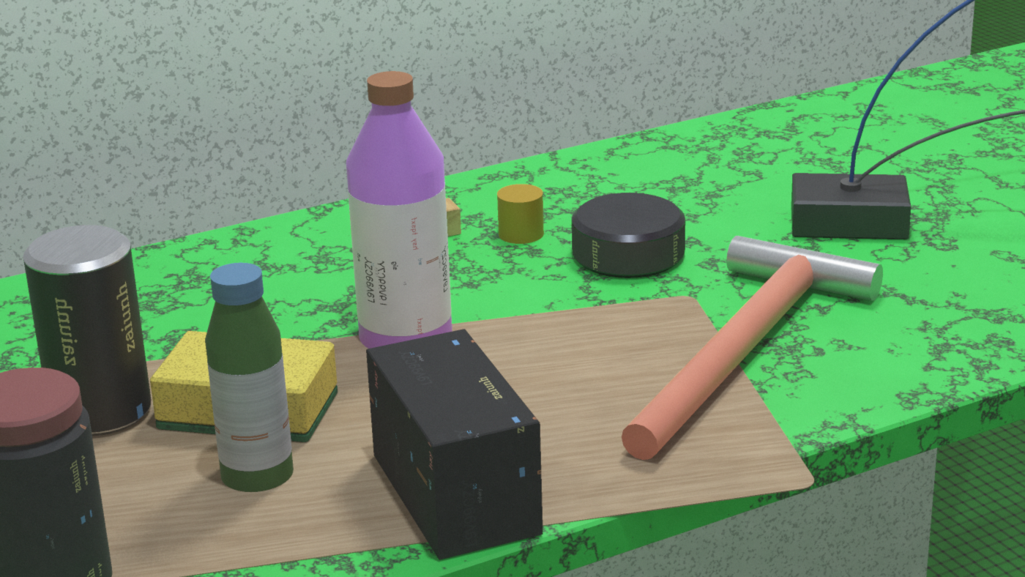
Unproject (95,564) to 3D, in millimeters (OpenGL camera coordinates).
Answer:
(-228, -151, -1029)

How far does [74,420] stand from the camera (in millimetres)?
994

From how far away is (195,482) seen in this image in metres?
1.149

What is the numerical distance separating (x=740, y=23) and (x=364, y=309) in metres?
0.727

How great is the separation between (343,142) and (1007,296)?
0.644m

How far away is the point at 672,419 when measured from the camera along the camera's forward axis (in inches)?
45.73

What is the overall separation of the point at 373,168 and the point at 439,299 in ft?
0.358

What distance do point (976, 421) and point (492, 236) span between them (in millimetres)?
414

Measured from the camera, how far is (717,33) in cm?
186.1

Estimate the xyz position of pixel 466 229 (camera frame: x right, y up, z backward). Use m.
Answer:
(-0.036, 0.046, -1.468)

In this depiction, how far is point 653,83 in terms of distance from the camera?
1848 mm

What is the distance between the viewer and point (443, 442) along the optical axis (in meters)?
1.035

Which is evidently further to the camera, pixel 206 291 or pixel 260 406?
pixel 206 291

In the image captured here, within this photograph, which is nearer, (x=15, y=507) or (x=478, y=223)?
(x=15, y=507)

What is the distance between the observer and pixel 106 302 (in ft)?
3.813

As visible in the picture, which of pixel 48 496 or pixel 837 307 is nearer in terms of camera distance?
pixel 48 496

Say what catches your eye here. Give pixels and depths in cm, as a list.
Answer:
- hammer (747, 329): 125.6 cm
- bottle (397, 220): 124.0 cm

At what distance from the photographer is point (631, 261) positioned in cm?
137.3
